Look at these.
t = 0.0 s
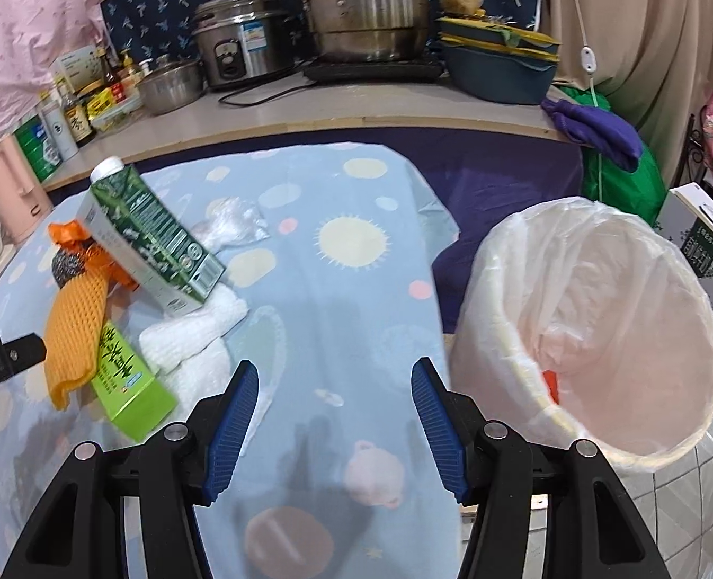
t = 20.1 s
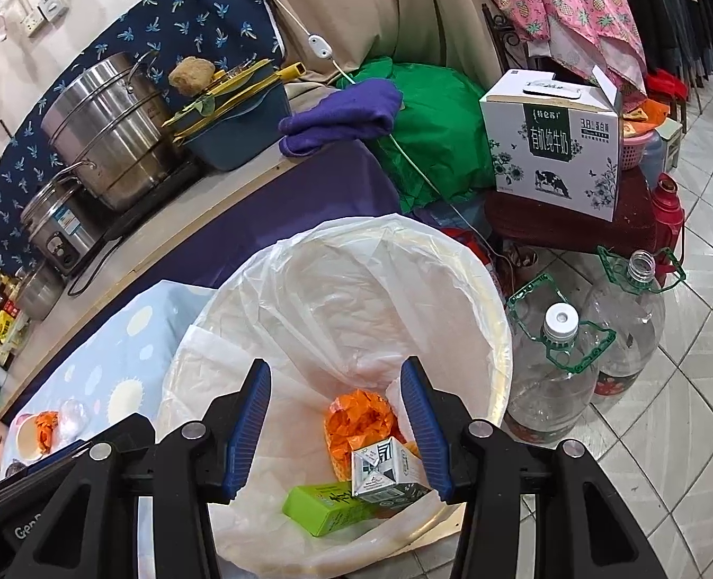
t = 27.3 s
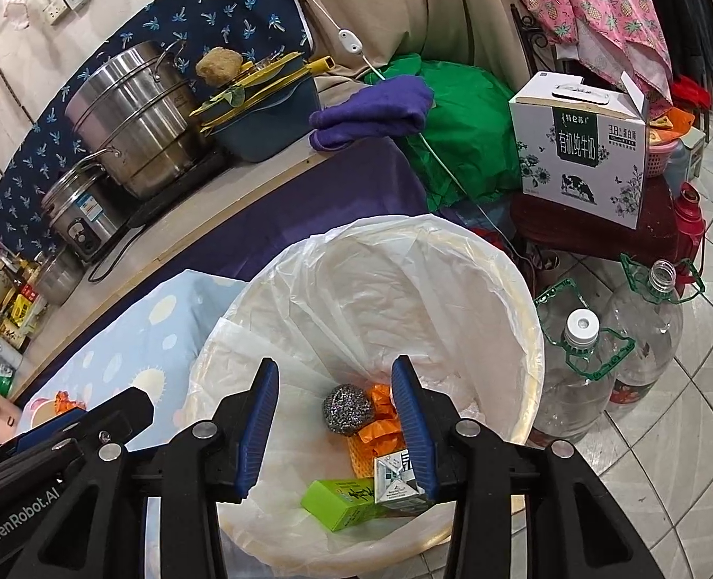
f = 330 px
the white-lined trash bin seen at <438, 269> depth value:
244 mm
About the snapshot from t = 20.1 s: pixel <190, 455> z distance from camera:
64 mm
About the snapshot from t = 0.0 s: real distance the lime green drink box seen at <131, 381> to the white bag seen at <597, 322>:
451 mm
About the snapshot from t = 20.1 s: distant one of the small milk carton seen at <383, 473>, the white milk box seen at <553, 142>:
The white milk box
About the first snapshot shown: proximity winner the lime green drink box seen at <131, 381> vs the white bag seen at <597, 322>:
The lime green drink box
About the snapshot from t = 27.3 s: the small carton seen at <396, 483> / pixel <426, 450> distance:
199 mm
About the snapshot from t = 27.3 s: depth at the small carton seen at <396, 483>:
234 mm
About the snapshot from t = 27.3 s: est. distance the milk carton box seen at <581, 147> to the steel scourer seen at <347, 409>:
563 mm
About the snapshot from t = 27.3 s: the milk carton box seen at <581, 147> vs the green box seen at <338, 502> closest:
The green box
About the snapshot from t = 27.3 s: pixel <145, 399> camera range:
117 mm
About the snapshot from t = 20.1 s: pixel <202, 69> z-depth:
555 mm
